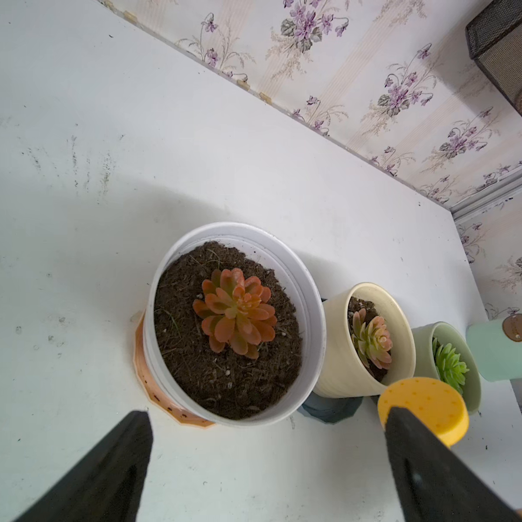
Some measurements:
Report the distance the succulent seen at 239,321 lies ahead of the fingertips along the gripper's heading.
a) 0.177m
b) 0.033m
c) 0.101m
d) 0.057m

c

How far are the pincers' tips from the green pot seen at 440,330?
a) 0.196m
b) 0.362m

b

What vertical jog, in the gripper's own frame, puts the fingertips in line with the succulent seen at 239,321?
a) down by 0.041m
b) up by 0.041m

a

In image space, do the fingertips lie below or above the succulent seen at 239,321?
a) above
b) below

b

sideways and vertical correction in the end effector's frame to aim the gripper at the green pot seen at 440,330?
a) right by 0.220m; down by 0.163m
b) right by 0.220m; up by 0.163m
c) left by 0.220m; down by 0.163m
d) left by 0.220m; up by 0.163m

a

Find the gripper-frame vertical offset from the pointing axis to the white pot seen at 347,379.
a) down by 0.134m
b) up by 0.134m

a

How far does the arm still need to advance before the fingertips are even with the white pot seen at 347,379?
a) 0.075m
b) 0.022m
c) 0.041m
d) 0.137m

d

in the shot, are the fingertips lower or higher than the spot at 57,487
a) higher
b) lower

a

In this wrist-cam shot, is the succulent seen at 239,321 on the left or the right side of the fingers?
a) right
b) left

b

